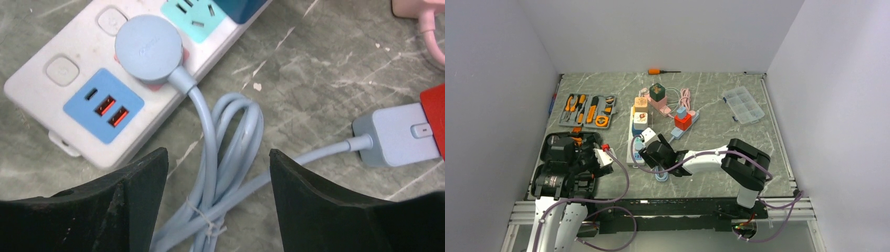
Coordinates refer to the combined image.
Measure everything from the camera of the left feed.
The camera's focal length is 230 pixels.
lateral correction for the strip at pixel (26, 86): left: 11 centimetres
